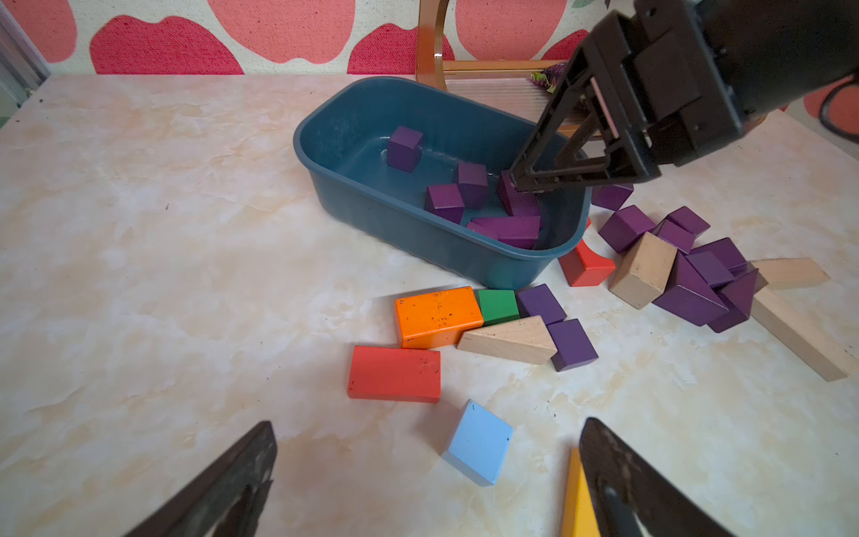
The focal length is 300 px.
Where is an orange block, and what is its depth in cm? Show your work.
Pixel: (434, 316)
Edge pixels: (398, 326), (480, 311)
Span in pixels = sqrt((480 - 398)**2 + (326 - 311)**2) = 83 px
Real span ~ 5.9 cm
Depth = focal length * real span / span in pixels = 300 * 5.9 / 83 = 21.3 cm
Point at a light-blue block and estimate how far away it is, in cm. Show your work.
Pixel: (478, 442)
Edge pixels: (454, 432), (505, 456)
Span in pixels = sqrt((505 - 454)**2 + (456 - 432)**2) = 56 px
Real span ~ 3.0 cm
Depth = focal length * real span / span in pixels = 300 * 3.0 / 56 = 16.1 cm
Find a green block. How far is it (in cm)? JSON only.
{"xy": [496, 300], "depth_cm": 23.7}
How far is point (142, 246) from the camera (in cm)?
24.8
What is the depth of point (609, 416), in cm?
21.1
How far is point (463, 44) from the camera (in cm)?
49.3
